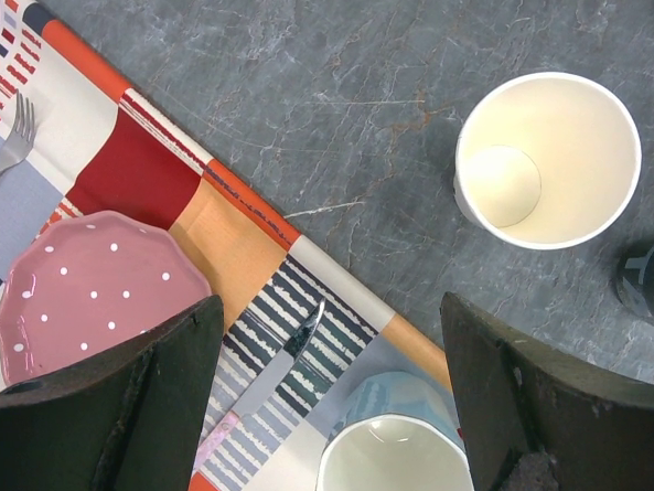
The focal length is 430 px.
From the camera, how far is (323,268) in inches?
12.93

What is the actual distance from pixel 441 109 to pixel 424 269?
0.123 metres

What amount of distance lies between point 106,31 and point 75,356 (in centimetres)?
27.8

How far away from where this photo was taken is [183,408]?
4.36 inches

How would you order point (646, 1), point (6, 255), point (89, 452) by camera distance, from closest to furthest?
point (89, 452) → point (646, 1) → point (6, 255)

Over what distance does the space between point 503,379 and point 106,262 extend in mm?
347

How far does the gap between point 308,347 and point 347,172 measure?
141 millimetres

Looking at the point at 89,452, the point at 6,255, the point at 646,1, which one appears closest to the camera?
the point at 89,452

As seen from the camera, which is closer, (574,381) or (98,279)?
(574,381)

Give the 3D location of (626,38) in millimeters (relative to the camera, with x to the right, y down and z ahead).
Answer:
(217, -150, 306)

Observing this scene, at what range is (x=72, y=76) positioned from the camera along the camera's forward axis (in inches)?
14.54

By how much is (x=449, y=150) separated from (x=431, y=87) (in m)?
0.050

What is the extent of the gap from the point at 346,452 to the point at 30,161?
357 mm

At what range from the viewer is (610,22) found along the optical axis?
308mm

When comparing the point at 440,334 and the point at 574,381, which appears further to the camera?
the point at 440,334

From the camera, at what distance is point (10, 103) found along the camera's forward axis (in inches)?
15.02

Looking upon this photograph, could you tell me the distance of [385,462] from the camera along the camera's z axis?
30.0 centimetres

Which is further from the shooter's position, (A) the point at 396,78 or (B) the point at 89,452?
(A) the point at 396,78

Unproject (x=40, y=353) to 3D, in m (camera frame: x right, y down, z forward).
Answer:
(-0.245, 0.092, 0.370)

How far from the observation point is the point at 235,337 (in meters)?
0.351

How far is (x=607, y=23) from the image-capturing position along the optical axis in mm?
308

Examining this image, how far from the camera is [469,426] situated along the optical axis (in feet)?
0.385

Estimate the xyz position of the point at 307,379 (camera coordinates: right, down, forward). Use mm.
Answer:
(-16, 106, 342)
